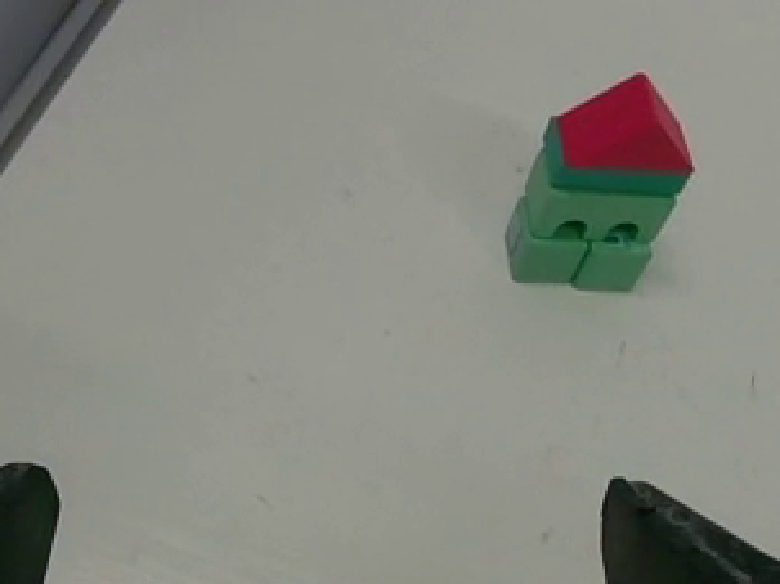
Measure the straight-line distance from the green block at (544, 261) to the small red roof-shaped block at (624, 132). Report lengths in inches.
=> 2.9 inches
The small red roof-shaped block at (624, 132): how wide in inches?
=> 2.0 inches
